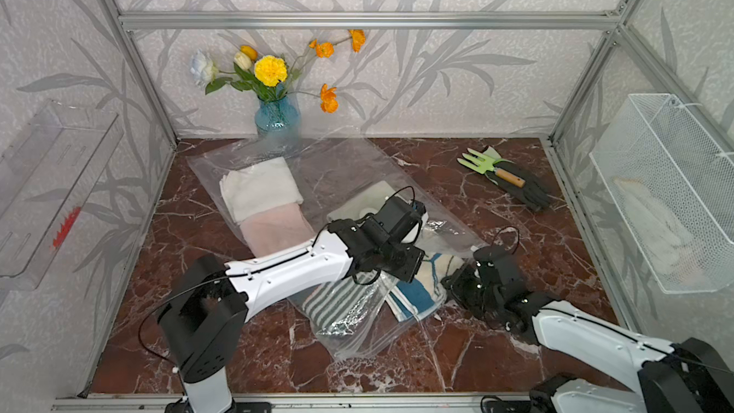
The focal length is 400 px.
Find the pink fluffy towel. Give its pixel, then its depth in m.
(278, 228), 1.006 m
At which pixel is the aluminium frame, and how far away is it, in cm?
(619, 28), 95.6 cm
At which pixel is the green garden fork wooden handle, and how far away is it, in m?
(502, 174), 1.119 m
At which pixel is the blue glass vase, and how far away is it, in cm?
(274, 121), 112.8 cm
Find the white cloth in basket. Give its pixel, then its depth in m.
(674, 251), 0.739 m
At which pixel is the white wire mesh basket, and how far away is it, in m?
(709, 231), 0.610 m
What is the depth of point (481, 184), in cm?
112.4
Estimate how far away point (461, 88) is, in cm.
114.7
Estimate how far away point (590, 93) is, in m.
1.109
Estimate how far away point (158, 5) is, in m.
0.949
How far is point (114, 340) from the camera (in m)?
0.858
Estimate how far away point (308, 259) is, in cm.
54.2
